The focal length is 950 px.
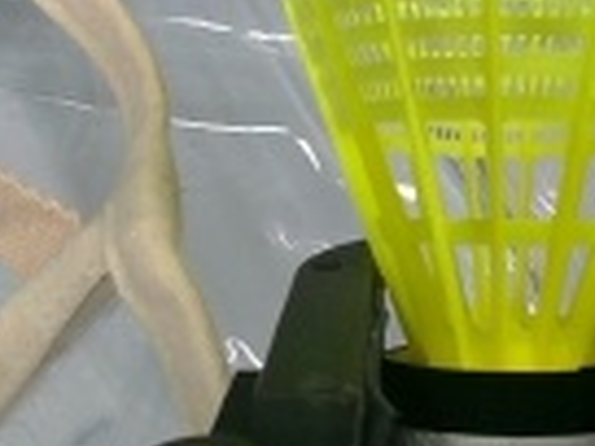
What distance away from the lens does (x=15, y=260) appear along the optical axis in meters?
0.169

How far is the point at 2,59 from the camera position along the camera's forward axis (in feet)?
1.078

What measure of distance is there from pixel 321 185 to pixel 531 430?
24.3cm

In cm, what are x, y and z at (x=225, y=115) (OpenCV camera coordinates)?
(-2.3, -3.6, 32.9)

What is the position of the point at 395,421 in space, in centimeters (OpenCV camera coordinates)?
(0.9, 1.8, 8.4)

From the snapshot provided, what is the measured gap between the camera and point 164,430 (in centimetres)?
29.0

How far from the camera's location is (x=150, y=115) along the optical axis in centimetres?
12.7

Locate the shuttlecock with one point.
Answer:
[518,72]

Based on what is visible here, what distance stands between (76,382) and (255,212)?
7.7cm

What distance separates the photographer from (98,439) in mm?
288

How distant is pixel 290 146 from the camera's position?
32.7 cm

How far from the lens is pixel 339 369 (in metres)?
0.077

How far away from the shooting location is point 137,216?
118 mm
